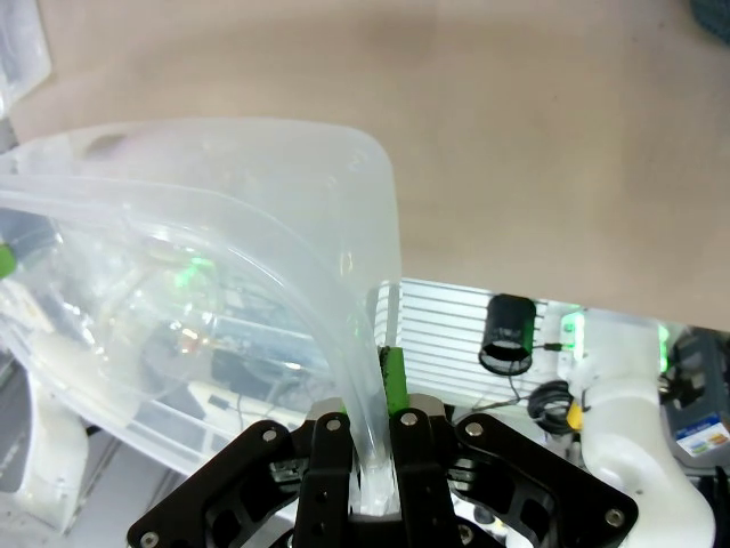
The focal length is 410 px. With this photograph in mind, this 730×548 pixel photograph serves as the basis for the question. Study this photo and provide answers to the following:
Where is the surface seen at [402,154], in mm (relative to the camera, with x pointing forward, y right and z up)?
(353, 32, 114)

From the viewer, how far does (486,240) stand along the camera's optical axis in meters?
0.387

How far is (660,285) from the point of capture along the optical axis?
0.344 m

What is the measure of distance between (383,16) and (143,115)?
0.307m

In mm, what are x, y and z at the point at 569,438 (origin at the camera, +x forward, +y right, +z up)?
(756, 430, -327)

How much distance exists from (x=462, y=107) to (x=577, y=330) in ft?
1.303

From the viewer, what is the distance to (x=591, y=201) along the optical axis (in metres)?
0.319

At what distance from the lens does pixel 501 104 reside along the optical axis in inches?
11.50

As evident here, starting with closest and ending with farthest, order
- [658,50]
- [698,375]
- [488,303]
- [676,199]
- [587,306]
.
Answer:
[658,50] → [676,199] → [587,306] → [488,303] → [698,375]

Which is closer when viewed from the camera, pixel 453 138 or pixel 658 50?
pixel 658 50

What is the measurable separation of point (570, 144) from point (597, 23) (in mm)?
103

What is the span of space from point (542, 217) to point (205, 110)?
13.69 inches

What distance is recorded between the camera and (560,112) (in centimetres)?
27.8

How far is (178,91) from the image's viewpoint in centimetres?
37.4

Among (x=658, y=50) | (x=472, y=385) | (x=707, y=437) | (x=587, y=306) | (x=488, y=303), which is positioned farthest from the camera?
(x=707, y=437)

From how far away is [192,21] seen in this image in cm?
31.2

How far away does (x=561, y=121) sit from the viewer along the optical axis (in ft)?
0.927

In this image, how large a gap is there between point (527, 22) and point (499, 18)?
2.1cm

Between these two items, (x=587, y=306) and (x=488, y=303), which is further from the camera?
(x=488, y=303)

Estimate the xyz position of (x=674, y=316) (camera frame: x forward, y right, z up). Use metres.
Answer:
(0.360, 0.336, -0.036)

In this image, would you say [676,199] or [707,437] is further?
[707,437]

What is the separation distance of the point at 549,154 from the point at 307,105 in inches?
8.43

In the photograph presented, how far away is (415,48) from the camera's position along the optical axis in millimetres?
283
